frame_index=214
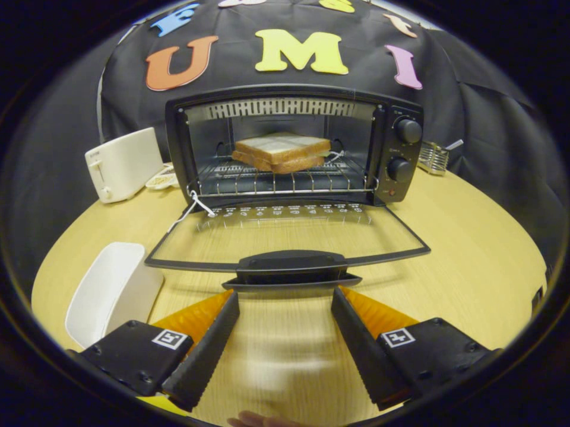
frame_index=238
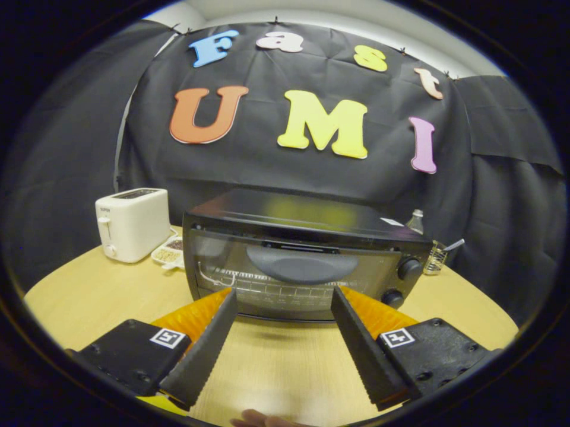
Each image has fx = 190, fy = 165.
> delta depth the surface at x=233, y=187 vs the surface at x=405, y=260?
507mm.
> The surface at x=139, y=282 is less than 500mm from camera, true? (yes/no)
Yes.
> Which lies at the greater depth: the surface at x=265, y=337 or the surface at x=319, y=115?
The surface at x=319, y=115.
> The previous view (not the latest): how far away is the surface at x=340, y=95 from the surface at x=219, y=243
244mm.
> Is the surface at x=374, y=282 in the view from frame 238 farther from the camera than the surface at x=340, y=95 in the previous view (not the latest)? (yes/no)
Yes.
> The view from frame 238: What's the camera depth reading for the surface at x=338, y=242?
185mm.
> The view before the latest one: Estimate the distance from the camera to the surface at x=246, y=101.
179mm.
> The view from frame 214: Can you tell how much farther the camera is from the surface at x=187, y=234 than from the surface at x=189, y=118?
43mm.
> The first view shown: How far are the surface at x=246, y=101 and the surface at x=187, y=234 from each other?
202mm.
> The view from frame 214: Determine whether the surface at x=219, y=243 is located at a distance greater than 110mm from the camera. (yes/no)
Yes.
